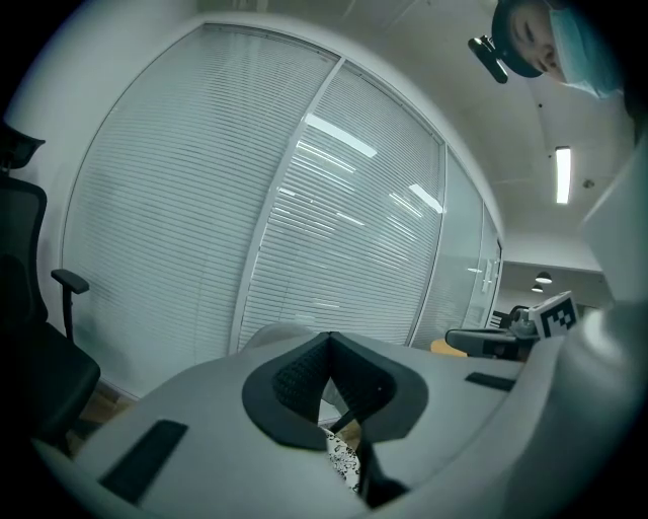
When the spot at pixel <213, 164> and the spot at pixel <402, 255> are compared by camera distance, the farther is the spot at pixel <402, 255>.
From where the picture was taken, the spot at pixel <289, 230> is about 61.0 cm away.
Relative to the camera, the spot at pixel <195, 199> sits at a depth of 46.0 cm.
